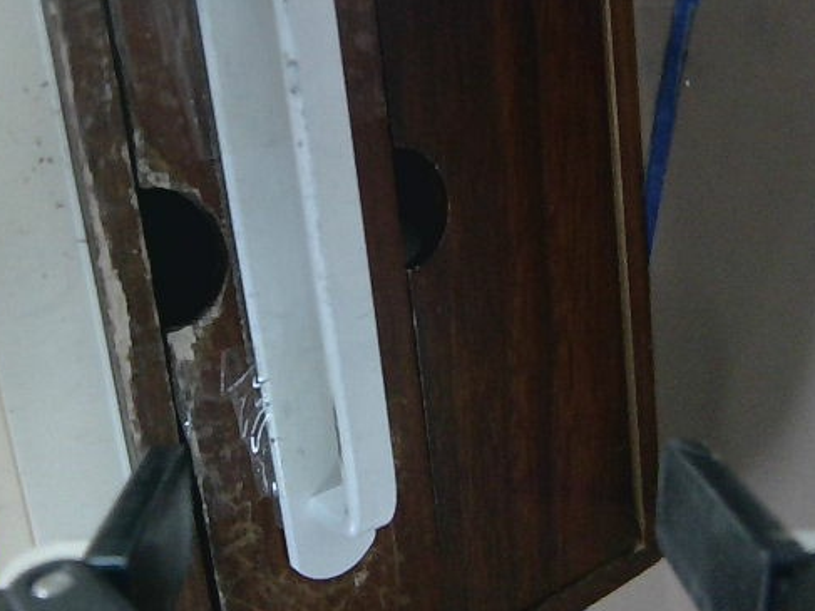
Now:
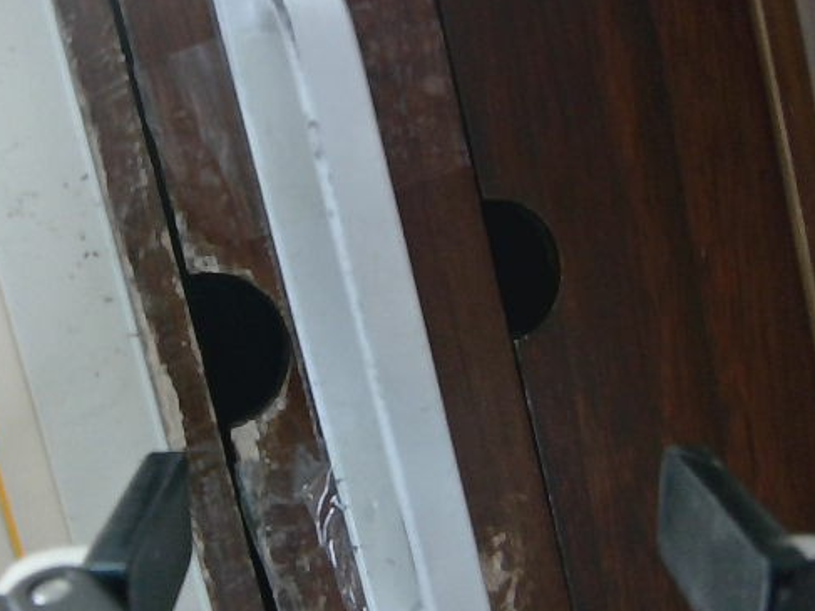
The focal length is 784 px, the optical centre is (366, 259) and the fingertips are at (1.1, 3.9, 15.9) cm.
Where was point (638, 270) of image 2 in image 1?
[504, 219]
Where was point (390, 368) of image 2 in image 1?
[339, 280]
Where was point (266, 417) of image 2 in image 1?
[202, 323]
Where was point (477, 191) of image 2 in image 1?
[390, 139]
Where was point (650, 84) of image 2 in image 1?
[526, 65]
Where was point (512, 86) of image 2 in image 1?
[425, 51]
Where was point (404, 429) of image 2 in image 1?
[343, 331]
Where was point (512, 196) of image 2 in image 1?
[416, 146]
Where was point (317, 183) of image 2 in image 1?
[287, 115]
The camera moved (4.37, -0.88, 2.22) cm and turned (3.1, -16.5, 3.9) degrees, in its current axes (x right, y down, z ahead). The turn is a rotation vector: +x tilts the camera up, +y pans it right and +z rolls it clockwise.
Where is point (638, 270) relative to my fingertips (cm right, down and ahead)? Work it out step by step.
Match in image 1: (504, 219)
Lens distortion: small
With the camera's turn undone = (504, 219) rotated by (-3.1, 16.5, -3.9) degrees = (754, 241)
Shift in x = 754 - 638 = 116 px
Pixels from centre = 754 - 366 = 388 px
Depth = (focal length * move right - pixels from centre * move ahead) / shift = (784 * 4.37 - 388 * 2.22) / 116 = (3426.08 - 861.36) / 116 = 2564.72 / 116 = 22.1 cm
Right of the camera = (x - centre x) * depth / focal length = (638 - 366) * 22.1 / 784 = 7.7 cm
Down from the camera = (y - centre y) * depth / focal length = (270 - 259) * 22.1 / 784 = 0.3 cm
Offset = (right, down, depth) - fingertips = (7.7, 0.3, 22.1) - (1.1, 3.9, 15.9) = (6.6, -3.6, 6.2) cm
Between the fingers? no
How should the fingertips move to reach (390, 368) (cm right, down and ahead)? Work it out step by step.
Match in image 1: (339, 280)
Lens distortion: small
With the camera's turn undone = (339, 280) rotated by (-3.1, 16.5, -3.9) degrees = (572, 318)
Shift in x = 572 - 390 = 182 px
Pixels from centre = 572 - 366 = 206 px
Depth = (focal length * move right - pixels from centre * move ahead) / shift = (784 * 4.37 - 206 * 2.22) / 182 = (3426.08 - 457.32) / 182 = 2968.76 / 182 = 16.3 cm
Right of the camera = (x - centre x) * depth / focal length = (390 - 366) * 16.3 / 784 = 0.5 cm
Down from the camera = (y - centre y) * depth / focal length = (368 - 259) * 16.3 / 784 = 2.3 cm
Offset = (right, down, depth) - fingertips = (0.5, 2.3, 16.3) - (1.1, 3.9, 15.9) = (-0.6, -1.6, 0.4) cm
Between the fingers? maybe
